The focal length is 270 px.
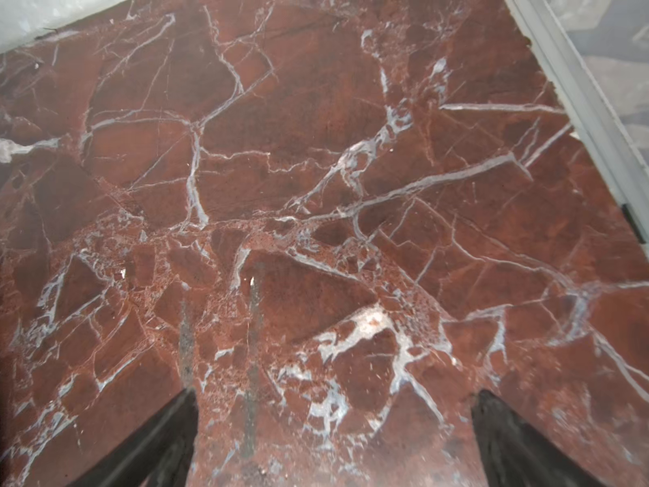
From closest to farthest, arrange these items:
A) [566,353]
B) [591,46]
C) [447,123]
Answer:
[566,353] → [447,123] → [591,46]

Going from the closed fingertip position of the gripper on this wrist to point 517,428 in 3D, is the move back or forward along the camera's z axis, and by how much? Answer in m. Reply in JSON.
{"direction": "back", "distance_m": 0.023}

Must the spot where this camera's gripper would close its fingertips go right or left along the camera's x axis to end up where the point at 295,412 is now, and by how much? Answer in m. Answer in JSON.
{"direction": "left", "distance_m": 0.020}

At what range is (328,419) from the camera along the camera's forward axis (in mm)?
173

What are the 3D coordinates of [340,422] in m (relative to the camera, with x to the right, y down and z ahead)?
(0.011, 0.106, 0.172)

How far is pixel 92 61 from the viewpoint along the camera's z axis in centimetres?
25.3

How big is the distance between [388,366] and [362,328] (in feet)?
0.089

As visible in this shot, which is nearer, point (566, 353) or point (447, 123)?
point (566, 353)

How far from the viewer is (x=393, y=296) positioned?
182 mm

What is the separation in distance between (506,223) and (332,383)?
0.151m

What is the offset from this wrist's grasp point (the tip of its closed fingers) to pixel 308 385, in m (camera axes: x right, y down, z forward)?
(-0.011, 0.036, 0.085)

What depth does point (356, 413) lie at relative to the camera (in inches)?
6.77

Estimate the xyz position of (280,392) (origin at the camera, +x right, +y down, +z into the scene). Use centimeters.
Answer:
(-2.9, 9.1, 18.0)

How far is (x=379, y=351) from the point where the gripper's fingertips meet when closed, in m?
0.091

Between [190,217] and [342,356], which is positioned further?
[190,217]

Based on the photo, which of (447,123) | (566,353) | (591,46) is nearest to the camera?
(566,353)

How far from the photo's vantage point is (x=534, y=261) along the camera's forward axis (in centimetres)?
17.4

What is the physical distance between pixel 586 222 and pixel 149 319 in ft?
0.996

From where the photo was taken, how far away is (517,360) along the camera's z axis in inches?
6.48

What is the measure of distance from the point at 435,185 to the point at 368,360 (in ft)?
0.396

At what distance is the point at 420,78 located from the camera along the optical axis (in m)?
0.208

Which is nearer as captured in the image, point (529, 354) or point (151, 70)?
point (529, 354)

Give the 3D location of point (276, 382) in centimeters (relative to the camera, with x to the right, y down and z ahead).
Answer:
(-3.2, 8.6, 18.2)

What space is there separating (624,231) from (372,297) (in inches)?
6.47

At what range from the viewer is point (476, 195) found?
0.186 metres

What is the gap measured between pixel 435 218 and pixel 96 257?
25.4 centimetres

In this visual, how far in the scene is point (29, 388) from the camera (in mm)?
202
